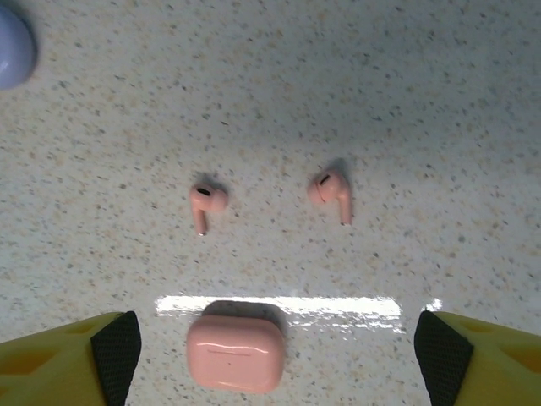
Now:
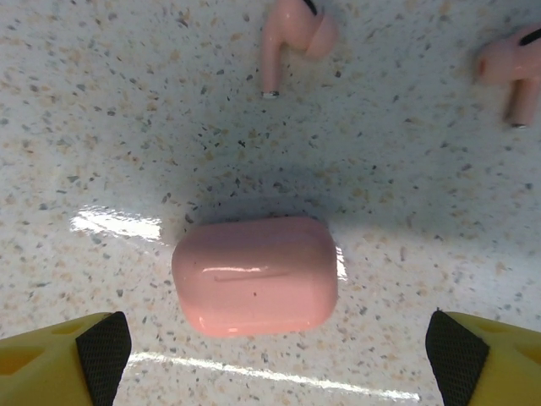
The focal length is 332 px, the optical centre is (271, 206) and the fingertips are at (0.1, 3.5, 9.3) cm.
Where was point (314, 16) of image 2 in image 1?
[208, 195]
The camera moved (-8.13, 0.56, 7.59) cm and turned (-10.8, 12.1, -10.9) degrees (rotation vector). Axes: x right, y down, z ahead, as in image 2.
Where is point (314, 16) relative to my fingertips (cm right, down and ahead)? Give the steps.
In image 1: (208, 195)
Lens distortion: small
Without the rotation = (208, 195) rotated by (10.8, -12.1, 10.9) degrees = (138, 108)
Parallax in x = 138 - 314 = -176 px
Pixels from centre = 138 - 271 = -133 px
Depth = (focal length * move right - pixels from centre * move ahead) / parallax = (332 * (-8.13) - (-133) * 7.59) / (-176) = (-2699.16 - (-1009.47)) / (-176) = -1689.69 / (-176) = 9.6 cm
Right of the camera = (x - centre x) * depth / focal length = (314 - 271) * 9.6 / 332 = 1.2 cm
Down from the camera = (y - centre y) * depth / focal length = (16 - 206) * 9.6 / 332 = -5.5 cm
From the fingertips = (right, down, depth) - fingertips = (1.2, -5.5, 9.6) - (0.1, 3.5, 9.3) = (1.1, -9.0, 0.3) cm
Would closing now pinch that exact spot? no
